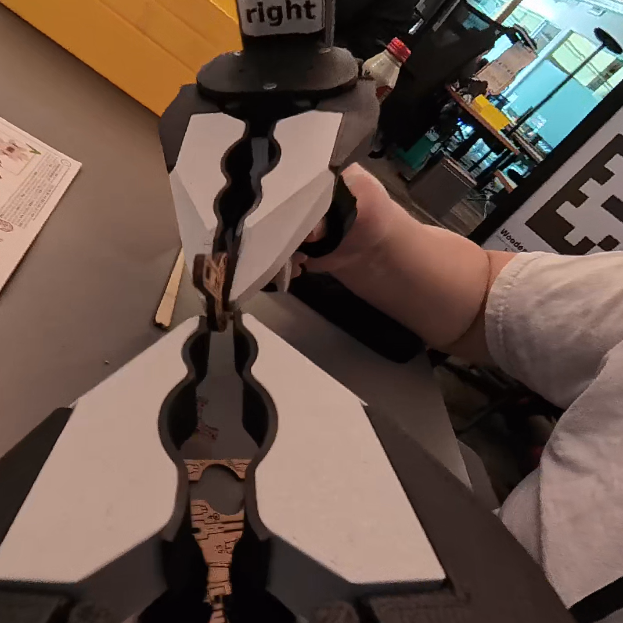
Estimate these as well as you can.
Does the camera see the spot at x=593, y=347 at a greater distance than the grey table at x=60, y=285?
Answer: Yes
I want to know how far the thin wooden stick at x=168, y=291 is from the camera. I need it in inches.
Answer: It's roughly 10.8 in from the lens.
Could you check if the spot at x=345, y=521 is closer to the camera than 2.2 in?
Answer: No
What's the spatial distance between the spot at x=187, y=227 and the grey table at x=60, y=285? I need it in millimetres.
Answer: Straight line: 108 mm.
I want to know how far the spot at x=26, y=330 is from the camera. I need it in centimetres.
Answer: Around 19.3 cm.
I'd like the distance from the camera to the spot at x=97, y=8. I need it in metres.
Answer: That's 0.378 m.
